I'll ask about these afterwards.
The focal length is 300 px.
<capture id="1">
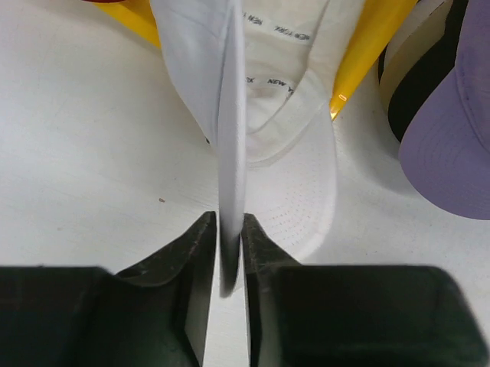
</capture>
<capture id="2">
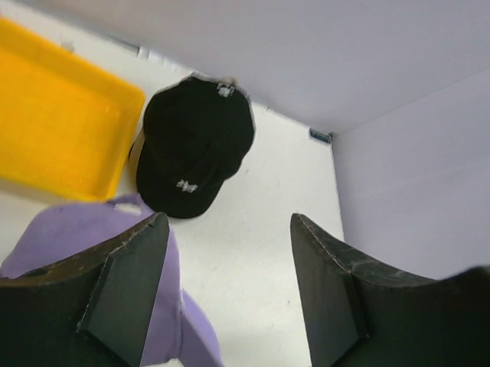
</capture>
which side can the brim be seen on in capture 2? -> left
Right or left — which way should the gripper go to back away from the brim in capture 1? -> left
